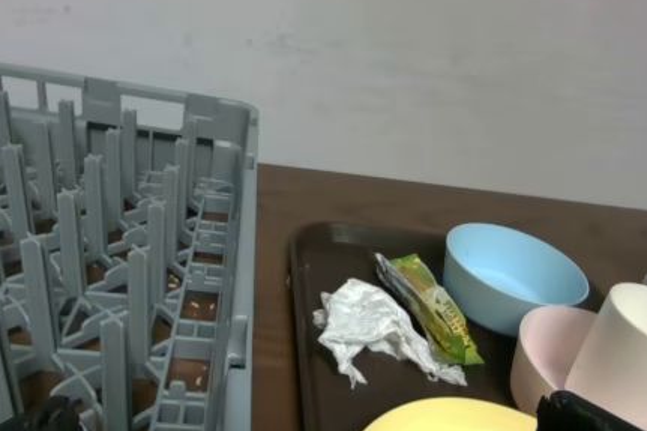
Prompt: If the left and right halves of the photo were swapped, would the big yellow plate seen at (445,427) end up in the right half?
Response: no

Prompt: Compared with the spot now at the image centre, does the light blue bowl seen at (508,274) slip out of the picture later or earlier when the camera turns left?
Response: earlier

